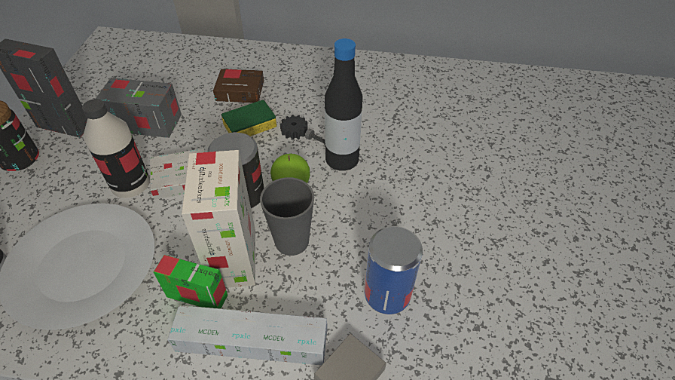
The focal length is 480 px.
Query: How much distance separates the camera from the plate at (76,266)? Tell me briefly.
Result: About 70.3 cm.
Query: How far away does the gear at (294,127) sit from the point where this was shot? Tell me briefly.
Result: Maybe 88.6 cm.
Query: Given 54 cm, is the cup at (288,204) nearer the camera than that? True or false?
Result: False.
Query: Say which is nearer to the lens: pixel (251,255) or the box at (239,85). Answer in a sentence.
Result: Pixel (251,255) sits closer.
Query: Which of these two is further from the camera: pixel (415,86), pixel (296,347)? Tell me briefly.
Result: Probably pixel (415,86).
